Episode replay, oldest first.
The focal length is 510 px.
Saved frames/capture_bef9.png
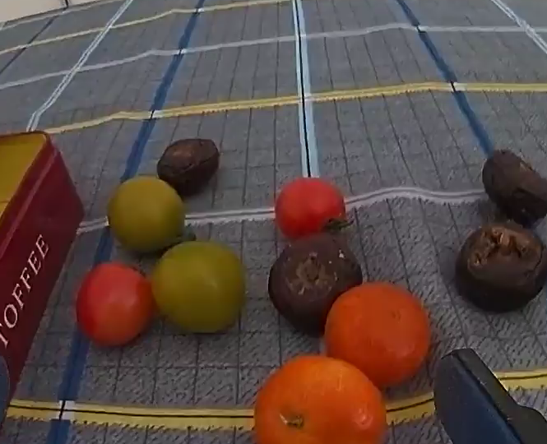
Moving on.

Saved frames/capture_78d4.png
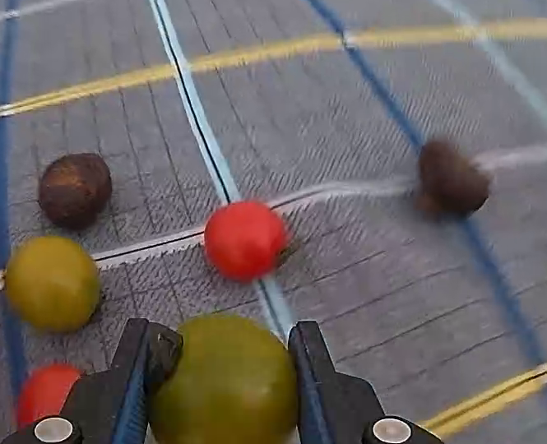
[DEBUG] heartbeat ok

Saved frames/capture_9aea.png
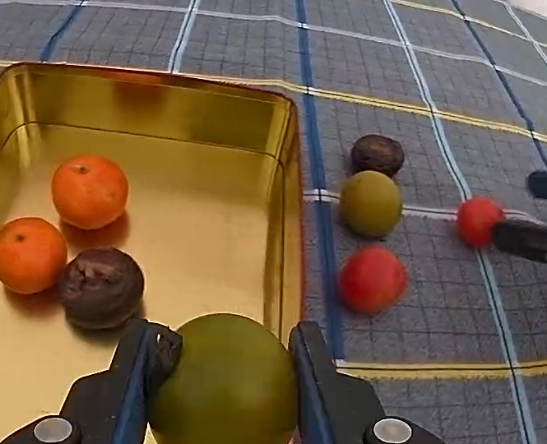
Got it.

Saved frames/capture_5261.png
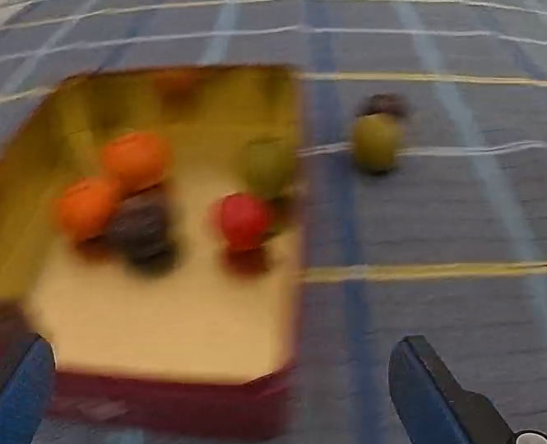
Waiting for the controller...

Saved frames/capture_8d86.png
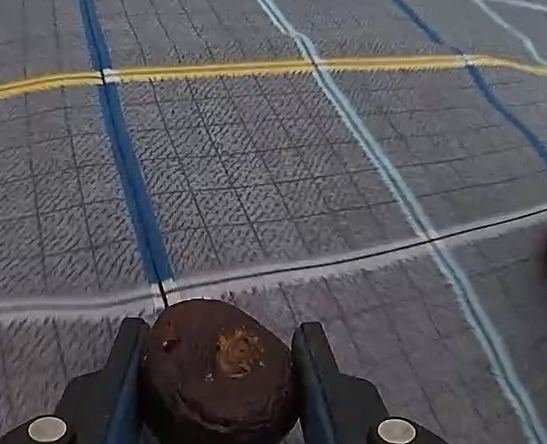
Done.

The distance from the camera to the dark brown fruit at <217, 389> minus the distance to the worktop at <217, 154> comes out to -99 millimeters.
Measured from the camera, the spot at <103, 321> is 140 millimeters away.
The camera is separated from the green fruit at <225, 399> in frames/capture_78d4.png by 96 millimeters.
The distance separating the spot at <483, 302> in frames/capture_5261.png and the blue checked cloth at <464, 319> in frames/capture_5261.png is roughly 16 millimeters.
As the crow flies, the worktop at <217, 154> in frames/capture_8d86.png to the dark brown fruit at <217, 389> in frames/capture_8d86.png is 115 millimeters.
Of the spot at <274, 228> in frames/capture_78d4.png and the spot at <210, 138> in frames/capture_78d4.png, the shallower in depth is the spot at <274, 228> in frames/capture_78d4.png.
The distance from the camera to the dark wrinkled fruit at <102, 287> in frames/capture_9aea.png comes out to 211 millimeters.
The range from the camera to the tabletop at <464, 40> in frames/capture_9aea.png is 498 millimeters.
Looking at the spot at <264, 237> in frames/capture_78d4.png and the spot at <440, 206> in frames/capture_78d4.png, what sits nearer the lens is the spot at <264, 237> in frames/capture_78d4.png.
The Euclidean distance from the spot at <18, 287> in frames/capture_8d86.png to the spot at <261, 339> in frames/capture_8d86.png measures 82 millimeters.
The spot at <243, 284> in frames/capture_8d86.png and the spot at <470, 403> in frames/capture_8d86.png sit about 85 millimeters from each other.
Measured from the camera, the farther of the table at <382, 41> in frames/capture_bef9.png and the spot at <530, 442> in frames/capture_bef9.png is the table at <382, 41> in frames/capture_bef9.png.
